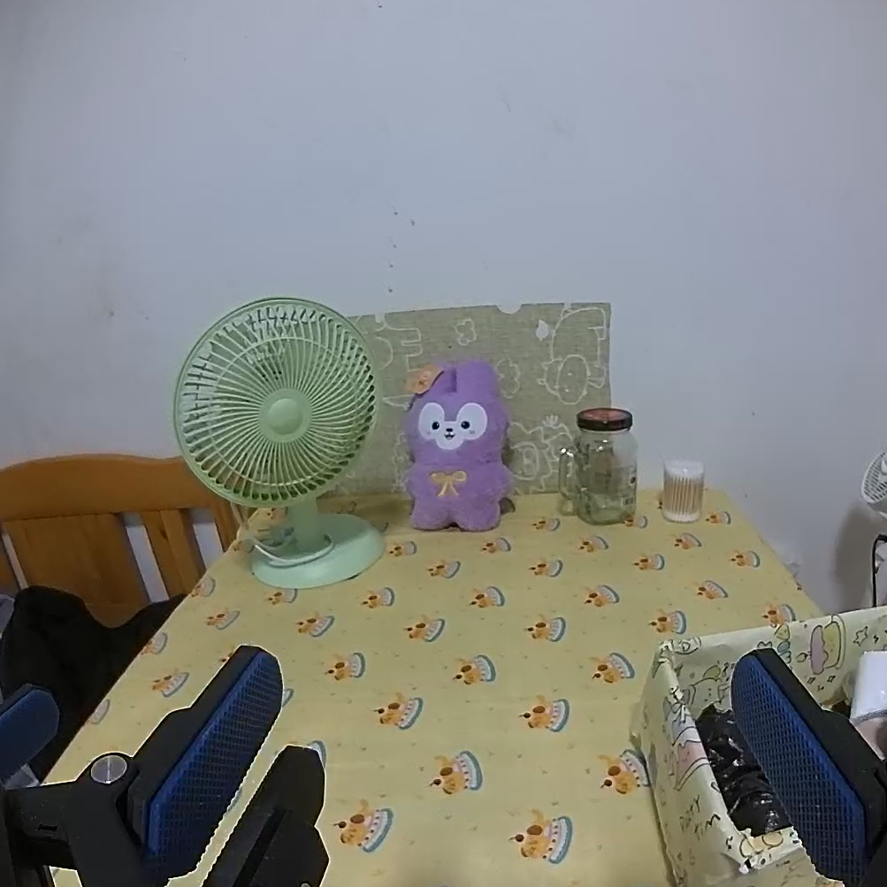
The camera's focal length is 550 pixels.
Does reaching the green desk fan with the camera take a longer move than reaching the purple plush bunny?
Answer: no
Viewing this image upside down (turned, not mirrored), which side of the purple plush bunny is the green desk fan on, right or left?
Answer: right
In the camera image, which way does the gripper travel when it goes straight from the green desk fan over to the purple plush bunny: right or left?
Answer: right
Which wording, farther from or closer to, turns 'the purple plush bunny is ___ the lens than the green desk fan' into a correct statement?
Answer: farther from
